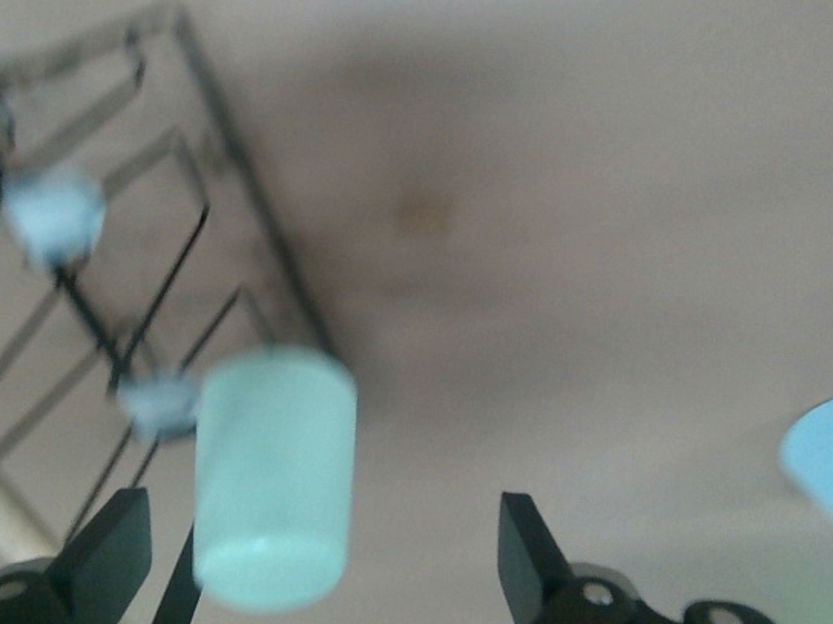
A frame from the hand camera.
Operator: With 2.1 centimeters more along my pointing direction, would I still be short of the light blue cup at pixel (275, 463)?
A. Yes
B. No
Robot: A. Yes
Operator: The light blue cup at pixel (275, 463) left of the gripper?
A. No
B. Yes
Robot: B. Yes
